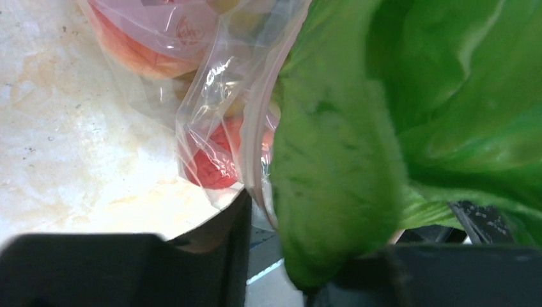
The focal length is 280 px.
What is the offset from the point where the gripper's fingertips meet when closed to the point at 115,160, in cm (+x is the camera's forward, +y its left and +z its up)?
(6.7, 12.6, 1.4)

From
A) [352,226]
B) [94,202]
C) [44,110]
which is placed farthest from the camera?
[94,202]

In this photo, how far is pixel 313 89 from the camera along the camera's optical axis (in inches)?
3.36

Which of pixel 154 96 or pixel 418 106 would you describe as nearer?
pixel 418 106

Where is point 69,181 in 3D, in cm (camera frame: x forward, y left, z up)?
(20.4, 15.4, -2.1)

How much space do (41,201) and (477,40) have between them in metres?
0.266

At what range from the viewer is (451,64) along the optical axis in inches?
3.00

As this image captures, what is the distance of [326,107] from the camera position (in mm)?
82

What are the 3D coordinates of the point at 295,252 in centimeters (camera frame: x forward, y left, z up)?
(8.3, -0.6, -3.0)

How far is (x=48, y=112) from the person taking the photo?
180 mm

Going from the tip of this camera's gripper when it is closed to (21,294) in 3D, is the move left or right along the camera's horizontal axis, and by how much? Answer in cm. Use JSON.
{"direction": "left", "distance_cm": 2.8}

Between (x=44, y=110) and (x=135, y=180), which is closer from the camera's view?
(x=44, y=110)

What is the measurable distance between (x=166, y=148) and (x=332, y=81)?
0.191 metres

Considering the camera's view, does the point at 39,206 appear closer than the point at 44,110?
No

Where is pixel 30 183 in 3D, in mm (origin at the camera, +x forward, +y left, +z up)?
(191, 171, -21)

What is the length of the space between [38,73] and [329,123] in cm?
18.9

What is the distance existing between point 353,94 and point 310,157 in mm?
22

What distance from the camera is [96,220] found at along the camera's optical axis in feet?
0.746

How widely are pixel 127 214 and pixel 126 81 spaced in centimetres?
11.6

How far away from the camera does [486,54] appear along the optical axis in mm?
72

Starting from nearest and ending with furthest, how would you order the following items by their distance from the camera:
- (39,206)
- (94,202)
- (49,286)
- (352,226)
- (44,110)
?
(49,286) → (352,226) → (44,110) → (39,206) → (94,202)

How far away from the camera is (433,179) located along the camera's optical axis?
8.3cm

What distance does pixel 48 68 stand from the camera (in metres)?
0.171

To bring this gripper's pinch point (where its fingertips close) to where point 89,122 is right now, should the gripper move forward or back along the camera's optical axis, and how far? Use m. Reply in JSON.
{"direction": "forward", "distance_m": 0.046}

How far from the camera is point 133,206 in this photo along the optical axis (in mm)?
241

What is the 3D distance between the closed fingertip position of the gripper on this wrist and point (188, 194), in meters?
0.147

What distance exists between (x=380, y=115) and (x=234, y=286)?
0.207 feet
